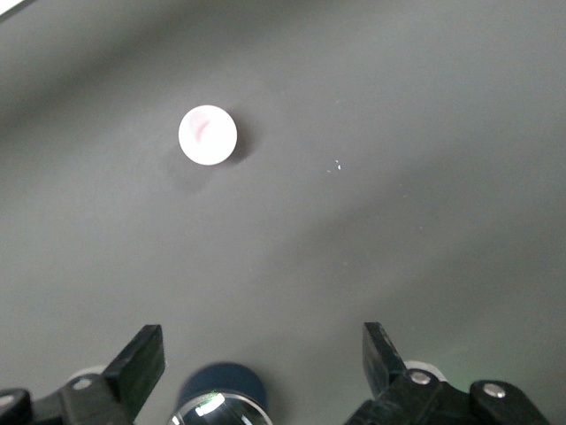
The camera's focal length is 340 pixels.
Q: Kindly provide the distance between the dark blue pot located at [220, 389] and the spot located at [208, 136].
A: 0.399 m.
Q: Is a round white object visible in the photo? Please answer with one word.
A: Yes
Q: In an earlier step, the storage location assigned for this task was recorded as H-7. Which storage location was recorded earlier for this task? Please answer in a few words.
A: Storage location H-7
Q: If I drew a straight line from the point at [27, 63] to the point at [403, 410], how long would it be?
A: 0.634 m.
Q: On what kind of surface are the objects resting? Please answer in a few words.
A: A plain grey surface
Q: Compare the depth of the point at [27, 63] and the point at [387, 367]; which is closer to the camera?
A: The point at [387, 367].
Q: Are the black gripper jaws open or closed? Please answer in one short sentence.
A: The gripper jaws are open.
